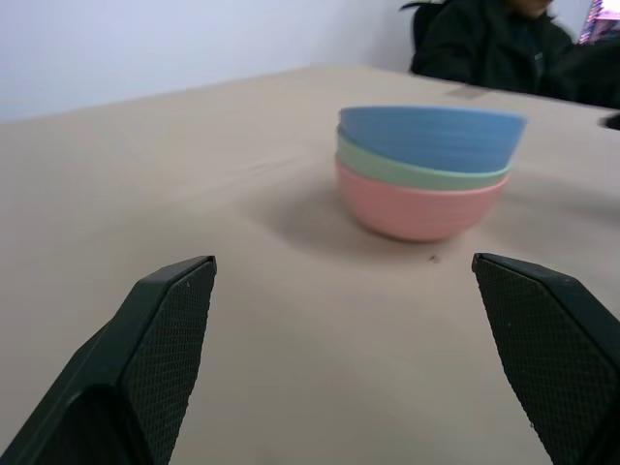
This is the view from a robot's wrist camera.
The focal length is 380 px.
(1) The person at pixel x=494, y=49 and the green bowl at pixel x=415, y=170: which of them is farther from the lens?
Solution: The person
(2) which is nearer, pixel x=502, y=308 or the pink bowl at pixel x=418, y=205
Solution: Pixel x=502, y=308
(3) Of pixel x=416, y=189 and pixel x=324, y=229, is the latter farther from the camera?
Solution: Yes
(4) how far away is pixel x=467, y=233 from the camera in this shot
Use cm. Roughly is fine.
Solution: 30cm
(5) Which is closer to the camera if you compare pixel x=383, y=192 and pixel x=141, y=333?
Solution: Pixel x=141, y=333
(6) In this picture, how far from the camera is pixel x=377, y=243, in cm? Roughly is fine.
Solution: 29cm
